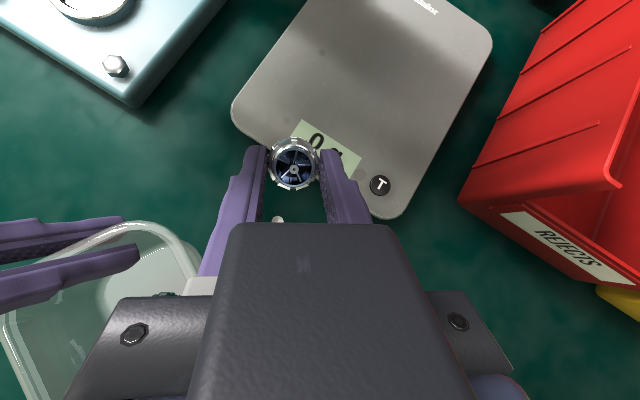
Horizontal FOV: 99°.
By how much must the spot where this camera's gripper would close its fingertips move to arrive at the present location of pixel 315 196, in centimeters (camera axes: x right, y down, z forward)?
(1.2, 2.1, 7.5)

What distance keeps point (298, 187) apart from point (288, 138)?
0.03m

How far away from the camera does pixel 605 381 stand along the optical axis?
25.9 centimetres

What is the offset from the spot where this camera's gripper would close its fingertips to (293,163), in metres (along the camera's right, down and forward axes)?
(0.002, 0.004, -0.015)

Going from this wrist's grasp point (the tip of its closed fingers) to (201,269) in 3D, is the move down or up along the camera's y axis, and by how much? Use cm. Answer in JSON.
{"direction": "down", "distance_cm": 4.4}

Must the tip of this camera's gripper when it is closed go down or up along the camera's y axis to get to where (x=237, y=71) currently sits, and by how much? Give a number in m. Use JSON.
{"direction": "up", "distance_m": 0.090}

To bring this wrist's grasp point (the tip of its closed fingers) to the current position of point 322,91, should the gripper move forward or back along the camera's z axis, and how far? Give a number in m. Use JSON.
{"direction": "forward", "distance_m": 0.069}

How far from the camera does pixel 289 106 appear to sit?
0.23m

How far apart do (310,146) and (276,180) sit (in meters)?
0.03

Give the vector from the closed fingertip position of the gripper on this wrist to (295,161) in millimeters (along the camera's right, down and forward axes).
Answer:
(2, 2, -10)

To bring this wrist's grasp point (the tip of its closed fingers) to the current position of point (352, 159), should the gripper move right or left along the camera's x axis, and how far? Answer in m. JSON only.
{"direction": "right", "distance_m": 0.044}

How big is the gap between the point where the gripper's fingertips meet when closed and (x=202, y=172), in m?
0.10

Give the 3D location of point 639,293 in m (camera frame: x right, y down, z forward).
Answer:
(0.273, 0.080, 0.235)

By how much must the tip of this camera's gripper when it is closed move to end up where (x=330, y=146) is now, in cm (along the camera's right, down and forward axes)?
(2.5, -2.0, 6.3)

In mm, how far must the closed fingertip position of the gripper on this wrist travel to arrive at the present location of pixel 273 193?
76

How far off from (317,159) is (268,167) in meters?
0.03

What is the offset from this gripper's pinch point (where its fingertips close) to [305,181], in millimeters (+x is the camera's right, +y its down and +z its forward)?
(8, 14, -10)

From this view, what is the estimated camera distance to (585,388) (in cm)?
25.5

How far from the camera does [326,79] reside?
23.7cm

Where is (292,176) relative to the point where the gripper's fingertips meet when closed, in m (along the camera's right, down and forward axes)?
(-0.001, 0.010, 0.002)
